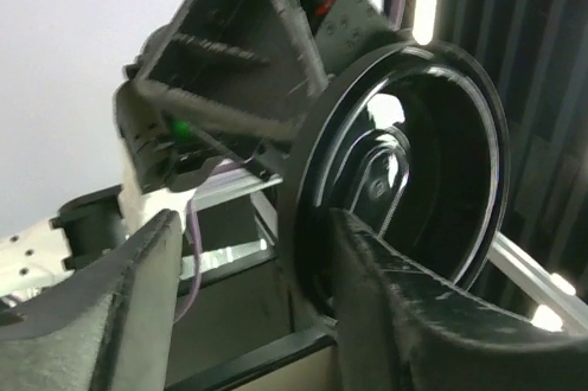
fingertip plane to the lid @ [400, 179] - 2.0 centimetres
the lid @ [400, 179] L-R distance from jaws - 4.8 centimetres right
